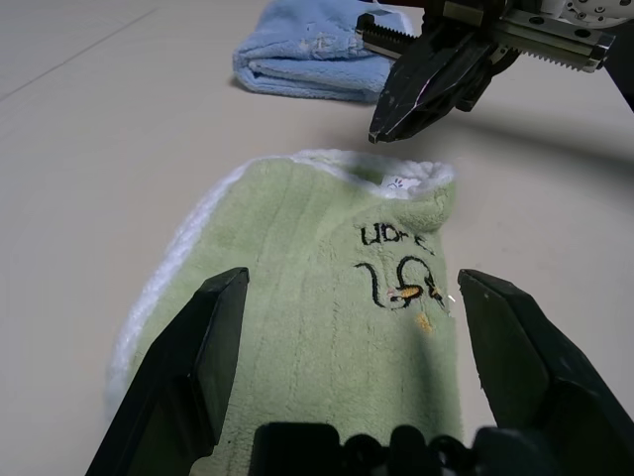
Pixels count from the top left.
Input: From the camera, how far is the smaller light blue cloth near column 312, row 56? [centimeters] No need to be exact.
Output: That's 35 cm.
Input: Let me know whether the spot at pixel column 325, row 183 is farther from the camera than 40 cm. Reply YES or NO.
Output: NO
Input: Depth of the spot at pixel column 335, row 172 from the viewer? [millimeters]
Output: Somewhere near 212 mm.
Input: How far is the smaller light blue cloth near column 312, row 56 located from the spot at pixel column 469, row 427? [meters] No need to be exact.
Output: Estimated: 0.32 m.
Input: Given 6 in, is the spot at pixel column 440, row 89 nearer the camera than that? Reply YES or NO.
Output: NO
